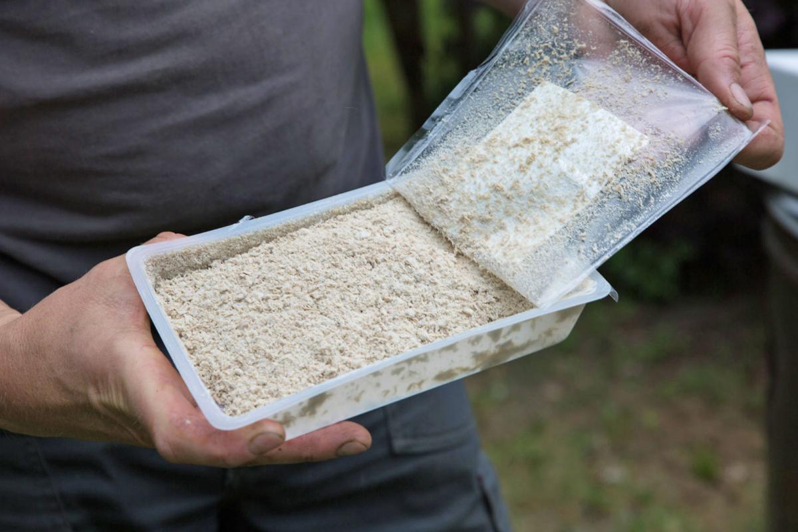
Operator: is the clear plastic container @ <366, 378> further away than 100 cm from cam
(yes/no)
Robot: No
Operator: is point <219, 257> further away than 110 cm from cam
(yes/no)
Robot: No
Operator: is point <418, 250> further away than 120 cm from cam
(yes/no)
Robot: No
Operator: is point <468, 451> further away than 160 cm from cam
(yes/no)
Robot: No
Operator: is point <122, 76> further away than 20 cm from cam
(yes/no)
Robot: Yes
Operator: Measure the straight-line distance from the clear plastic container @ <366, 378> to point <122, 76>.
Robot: 20.7 cm
